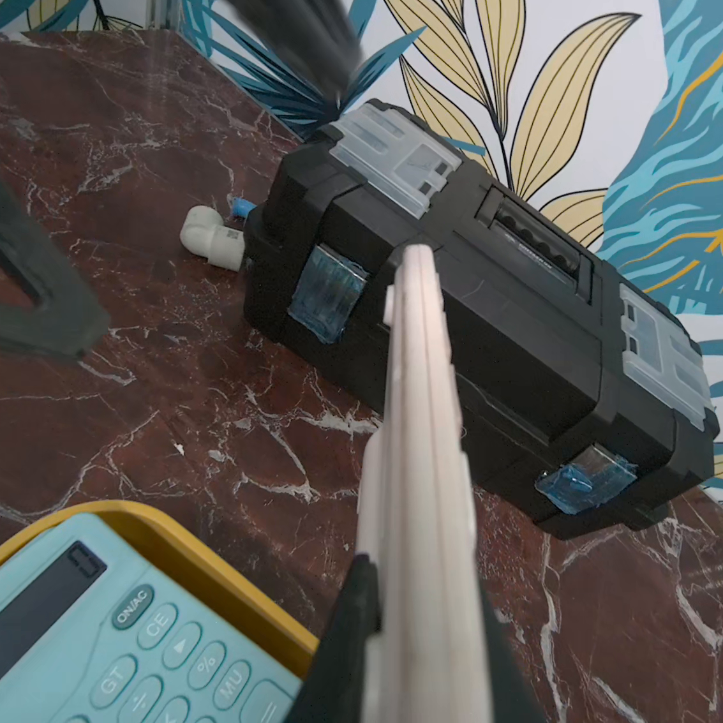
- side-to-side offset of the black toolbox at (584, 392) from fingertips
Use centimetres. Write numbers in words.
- right: twelve centimetres
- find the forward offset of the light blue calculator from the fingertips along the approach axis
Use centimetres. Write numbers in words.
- five centimetres
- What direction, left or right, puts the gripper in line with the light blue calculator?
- left
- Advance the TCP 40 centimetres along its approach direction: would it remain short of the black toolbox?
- no
